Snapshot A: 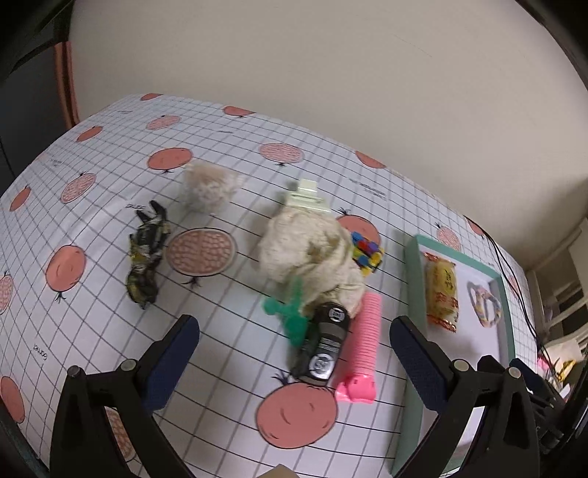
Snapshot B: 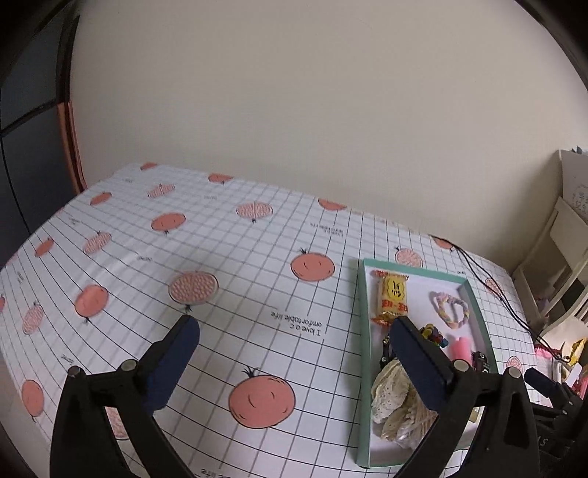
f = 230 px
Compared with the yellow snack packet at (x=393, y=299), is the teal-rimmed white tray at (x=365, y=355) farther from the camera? no
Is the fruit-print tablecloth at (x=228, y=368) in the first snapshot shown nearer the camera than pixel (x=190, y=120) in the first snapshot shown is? yes
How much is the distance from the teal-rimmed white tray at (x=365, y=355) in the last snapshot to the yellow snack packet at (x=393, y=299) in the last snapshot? about 3.7 inches
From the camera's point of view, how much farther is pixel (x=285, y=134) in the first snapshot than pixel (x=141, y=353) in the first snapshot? about 9.0 inches
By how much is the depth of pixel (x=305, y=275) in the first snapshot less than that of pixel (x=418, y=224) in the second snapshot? 12.9 inches
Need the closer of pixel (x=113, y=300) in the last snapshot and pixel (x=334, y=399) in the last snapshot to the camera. pixel (x=334, y=399) in the last snapshot
